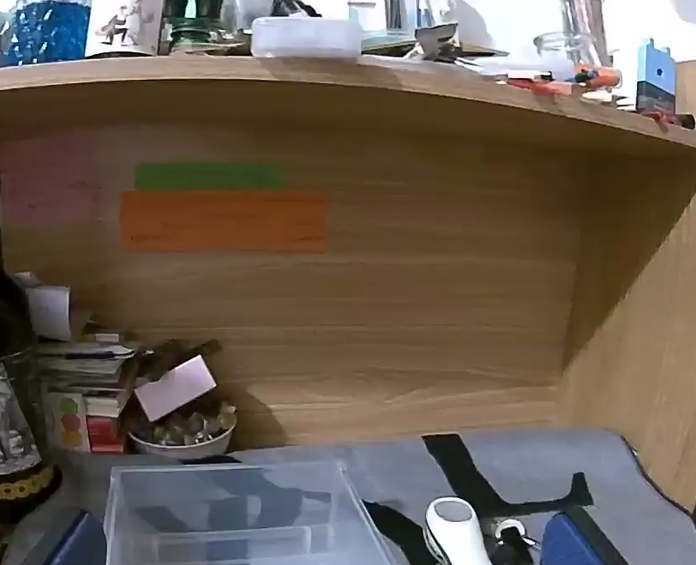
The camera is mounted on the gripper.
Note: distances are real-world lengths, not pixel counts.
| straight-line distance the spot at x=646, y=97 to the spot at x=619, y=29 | 6.4 inches |
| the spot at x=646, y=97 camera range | 17.0 inches |
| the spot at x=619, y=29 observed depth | 20.7 inches |
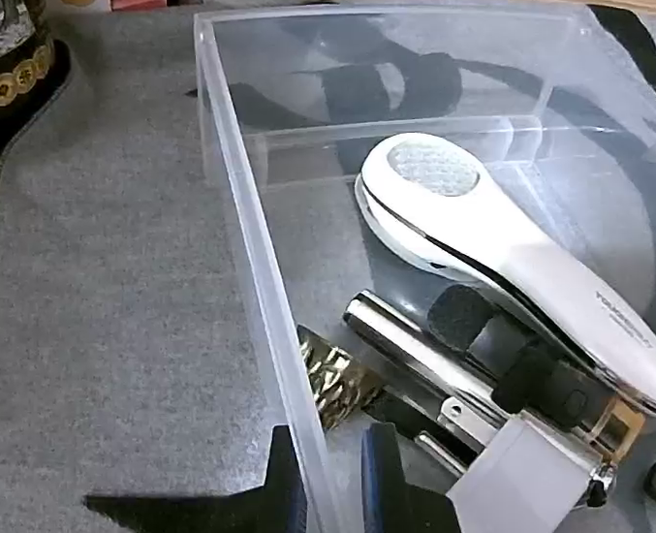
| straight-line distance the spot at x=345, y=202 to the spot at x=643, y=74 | 10.2 inches |
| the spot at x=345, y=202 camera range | 9.7 inches |
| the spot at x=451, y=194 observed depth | 8.0 inches |
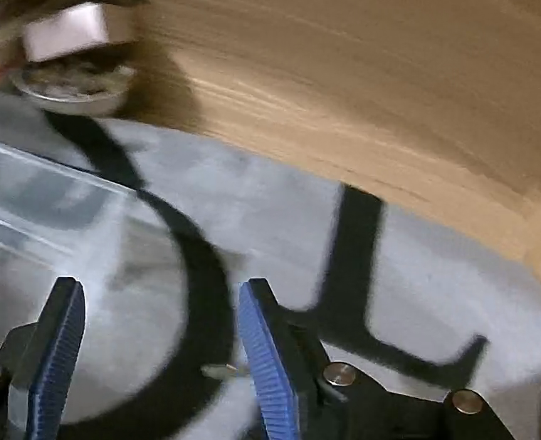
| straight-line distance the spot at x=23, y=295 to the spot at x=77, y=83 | 7.1 inches |
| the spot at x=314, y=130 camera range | 16.2 inches |
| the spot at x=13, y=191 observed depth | 9.2 inches |
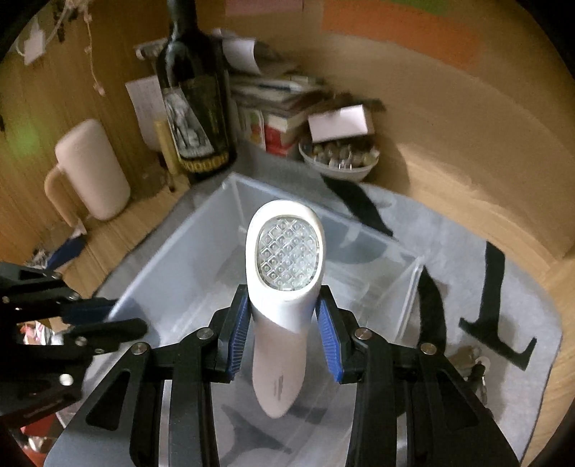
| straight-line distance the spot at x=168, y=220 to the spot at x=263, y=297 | 8.2 inches |
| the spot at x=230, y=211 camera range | 7.5 inches |
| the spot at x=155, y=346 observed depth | 6.3 inches |
